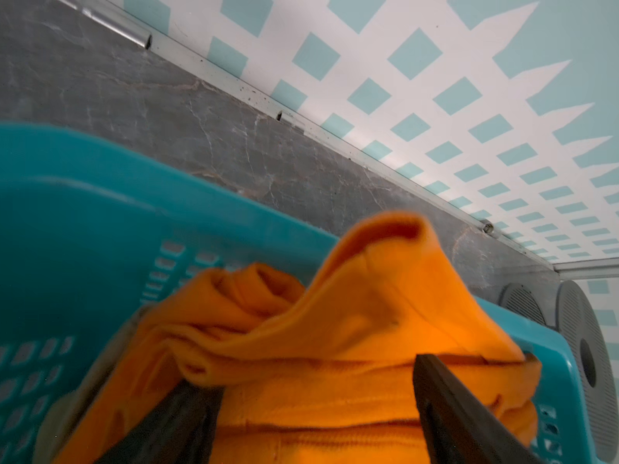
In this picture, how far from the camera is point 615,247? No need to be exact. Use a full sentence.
Along the camera's viewing axis, point 615,247 is 49 centimetres out.
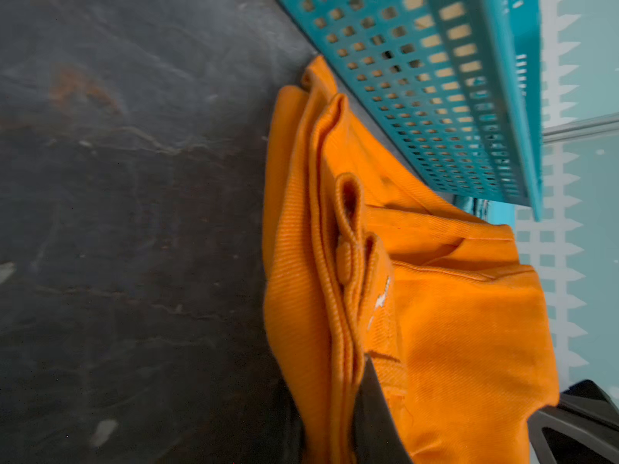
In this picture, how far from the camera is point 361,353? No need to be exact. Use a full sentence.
Along the camera's viewing axis, point 361,353 is 7 centimetres out.
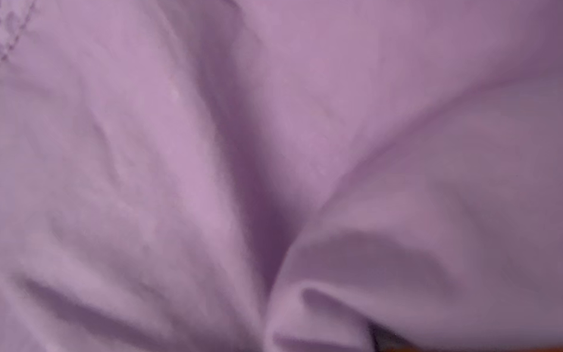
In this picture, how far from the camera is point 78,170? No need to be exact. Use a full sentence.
Along the camera's viewing axis, point 78,170 is 11 centimetres out.
